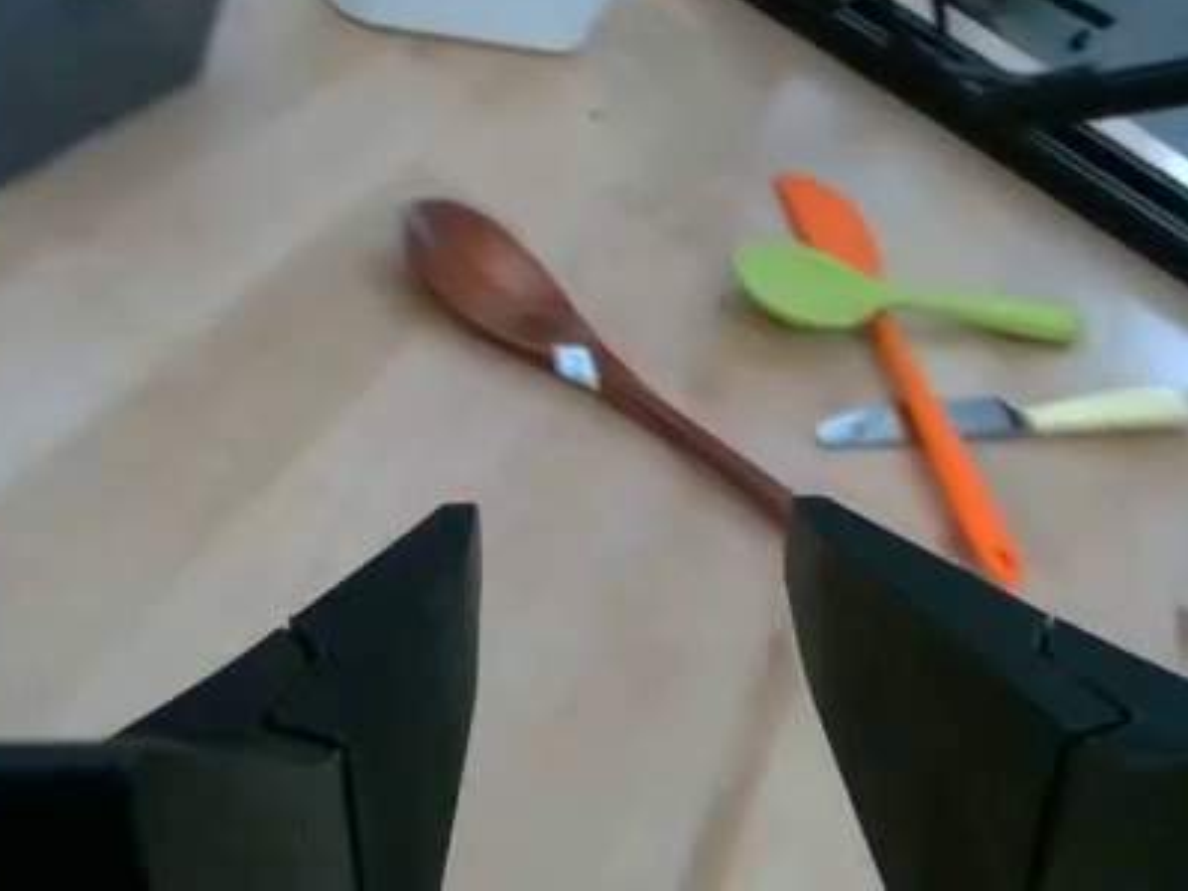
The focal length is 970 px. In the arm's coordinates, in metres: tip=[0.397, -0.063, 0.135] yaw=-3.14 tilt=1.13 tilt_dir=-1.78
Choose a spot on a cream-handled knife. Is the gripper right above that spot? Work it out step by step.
Cream-handled knife: at (1135, 409)
Where the gripper would land: (321, 858)
Gap right in the picture ≈ 0.313 m
Gap up in the picture ≈ 0.205 m
Picture right, in the arm's axes = (cos(yaw), sin(yaw)) = (cos(-3.14), sin(-3.14)) = (-1.000, -0.002)
Picture up, in the arm's axes = (-sin(yaw), cos(yaw)) = (0.002, -1.000)
Move = gap right × picture right + gap up × picture up = 0.313 × (-1.000, -0.002) + 0.205 × (0.002, -1.000) = (-0.313, -0.206) m
New position = tip + move = (0.397, -0.063) + (-0.313, -0.206) = (0.084, -0.269) m
Length of the move = √((-0.313)² + (-0.206)²) = 0.375 m
Lined up (within 0.02 m)? 0.375 ≥ 0.02, so no
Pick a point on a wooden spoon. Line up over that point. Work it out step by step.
Wooden spoon: at (486, 278)
Where the gripper would land: (321, 858)
Gap right in the picture ≈ 0.023 m
Gap up in the picture ≈ 0.175 m
Picture right, in the arm's axes = (cos(yaw), sin(yaw)) = (cos(-3.14), sin(-3.14)) = (-1.000, -0.002)
Picture up, in the arm's axes = (-sin(yaw), cos(yaw)) = (0.002, -1.000)
Move = gap right × picture right + gap up × picture up = 0.023 × (-1.000, -0.002) + 0.175 × (0.002, -1.000) = (-0.023, -0.175) m
New position = tip + move = (0.397, -0.063) + (-0.023, -0.175) = (0.374, -0.238) m
Length of the move = √((-0.023)² + (-0.175)²) = 0.177 m
Lined up before moving (within 0.02 m)? 0.177 ≥ 0.02, so no
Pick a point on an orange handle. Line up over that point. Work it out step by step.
Orange handle: at (823, 219)
Where the gripper would land: (321, 858)
Gap right in the picture ≈ 0.178 m
Gap up in the picture ≈ 0.280 m
Picture right, in the arm's axes = (cos(yaw), sin(yaw)) = (cos(-3.14), sin(-3.14)) = (-1.000, -0.002)
Picture up, in the arm's axes = (-sin(yaw), cos(yaw)) = (0.002, -1.000)
Move = gap right × picture right + gap up × picture up = 0.178 × (-1.000, -0.002) + 0.280 × (0.002, -1.000) = (-0.177, -0.280) m
New position = tip + move = (0.397, -0.063) + (-0.177, -0.280) = (0.220, -0.343) m
Length of the move = √((-0.177)² + (-0.280)²) = 0.331 m
Lined up before moving (within 0.02 m)? 0.331 ≥ 0.02, so no
